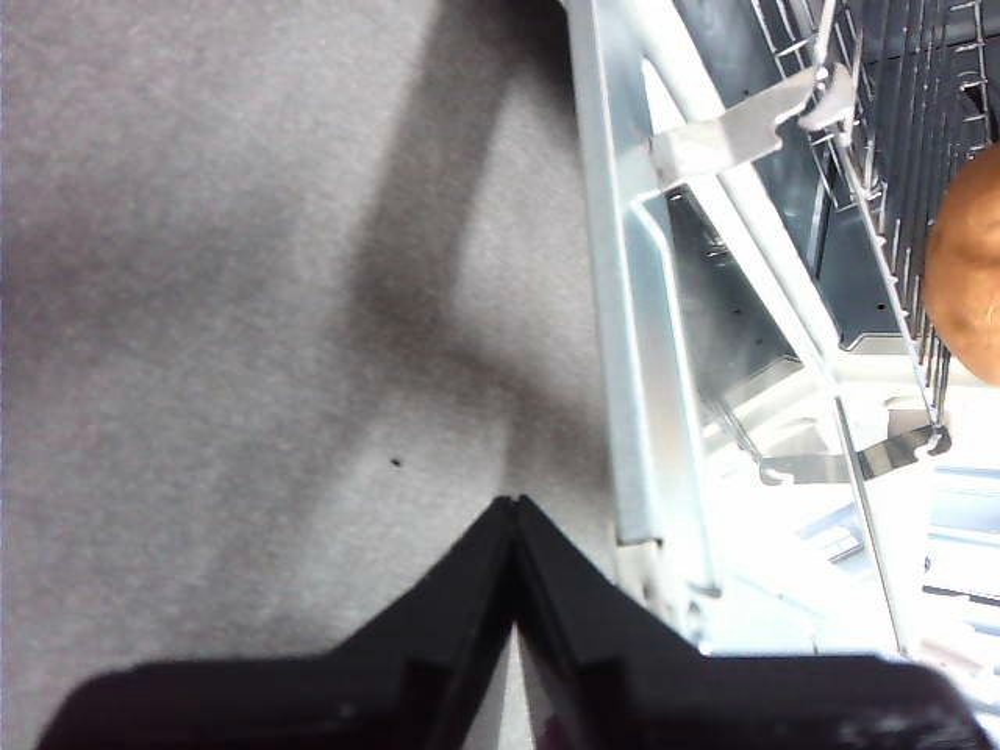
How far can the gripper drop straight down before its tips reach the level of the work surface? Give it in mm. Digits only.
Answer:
68
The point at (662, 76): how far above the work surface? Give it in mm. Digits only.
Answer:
51
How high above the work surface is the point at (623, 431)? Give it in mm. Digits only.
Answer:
80
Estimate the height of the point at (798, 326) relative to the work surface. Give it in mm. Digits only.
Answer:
45
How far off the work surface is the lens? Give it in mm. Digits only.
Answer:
142
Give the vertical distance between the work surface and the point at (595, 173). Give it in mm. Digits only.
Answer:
67
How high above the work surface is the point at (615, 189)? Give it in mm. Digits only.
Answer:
71
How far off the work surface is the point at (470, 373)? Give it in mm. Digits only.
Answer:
0
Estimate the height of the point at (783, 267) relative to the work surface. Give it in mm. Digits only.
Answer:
52
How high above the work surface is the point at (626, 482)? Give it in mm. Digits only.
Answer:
82
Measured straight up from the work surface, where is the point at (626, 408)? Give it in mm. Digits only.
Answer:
80
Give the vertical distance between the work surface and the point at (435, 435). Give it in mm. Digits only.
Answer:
0
